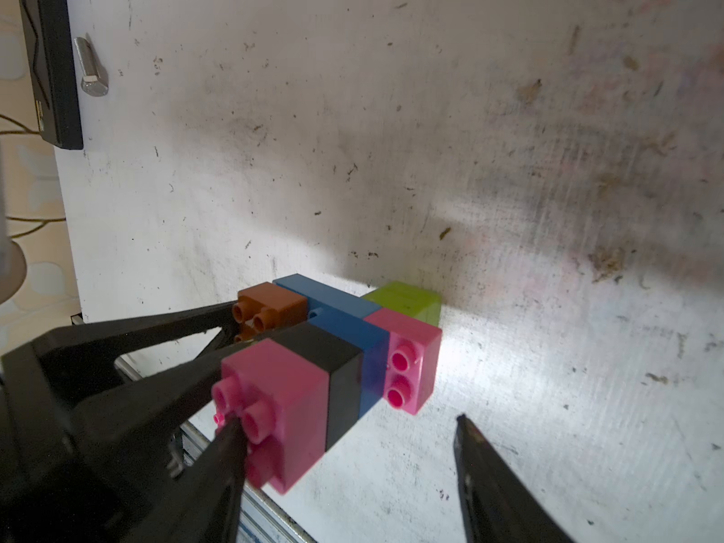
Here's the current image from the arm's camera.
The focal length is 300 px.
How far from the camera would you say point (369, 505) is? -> 0.241 m.
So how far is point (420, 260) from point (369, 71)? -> 0.104 m.
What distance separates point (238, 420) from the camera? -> 0.094 m.
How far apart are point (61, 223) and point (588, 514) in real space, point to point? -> 0.803 m.
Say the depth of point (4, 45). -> 0.436 m.
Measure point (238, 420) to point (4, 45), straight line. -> 0.709 m.
